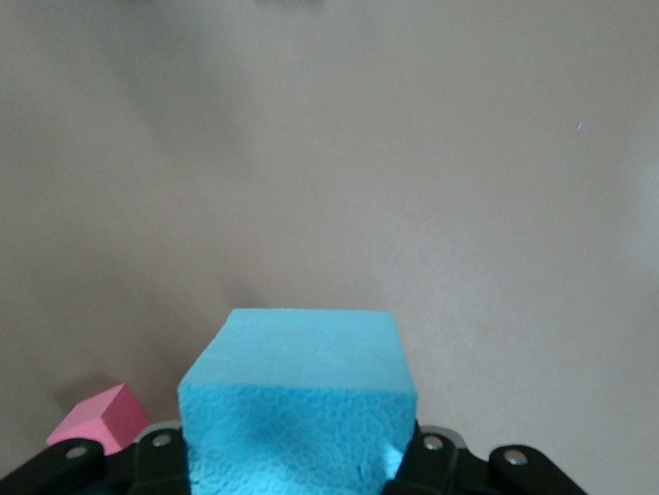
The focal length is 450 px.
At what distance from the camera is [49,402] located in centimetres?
47.6

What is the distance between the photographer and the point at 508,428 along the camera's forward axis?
1.696 ft

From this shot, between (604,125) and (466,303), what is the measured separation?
8.75 inches

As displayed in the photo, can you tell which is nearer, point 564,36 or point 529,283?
point 564,36

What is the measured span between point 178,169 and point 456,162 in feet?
0.873

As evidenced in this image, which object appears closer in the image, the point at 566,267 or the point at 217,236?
the point at 217,236

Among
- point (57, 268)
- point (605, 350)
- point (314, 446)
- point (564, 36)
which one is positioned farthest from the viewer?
point (605, 350)

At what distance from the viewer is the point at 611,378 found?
50.7 cm

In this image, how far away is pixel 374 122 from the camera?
418 millimetres

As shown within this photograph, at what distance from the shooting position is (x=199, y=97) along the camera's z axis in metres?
0.404

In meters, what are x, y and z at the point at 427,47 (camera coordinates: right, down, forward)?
(0.090, -0.182, 0.402)

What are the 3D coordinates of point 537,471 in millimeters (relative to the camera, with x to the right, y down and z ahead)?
(48, 52, 101)

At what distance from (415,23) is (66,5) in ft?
0.989

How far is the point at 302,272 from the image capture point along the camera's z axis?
1.487ft

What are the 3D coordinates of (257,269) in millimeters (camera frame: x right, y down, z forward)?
(-72, 22, 450)

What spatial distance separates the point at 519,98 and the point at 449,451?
393 millimetres

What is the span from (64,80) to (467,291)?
1.421ft

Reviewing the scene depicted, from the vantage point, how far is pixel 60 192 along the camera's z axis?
41.9cm

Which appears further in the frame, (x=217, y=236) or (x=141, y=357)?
(x=141, y=357)

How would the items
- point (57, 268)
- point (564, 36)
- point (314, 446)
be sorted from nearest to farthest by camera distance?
point (314, 446) < point (564, 36) < point (57, 268)

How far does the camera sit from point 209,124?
0.410 m

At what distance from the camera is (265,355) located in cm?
12.6

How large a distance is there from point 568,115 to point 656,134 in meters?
0.095
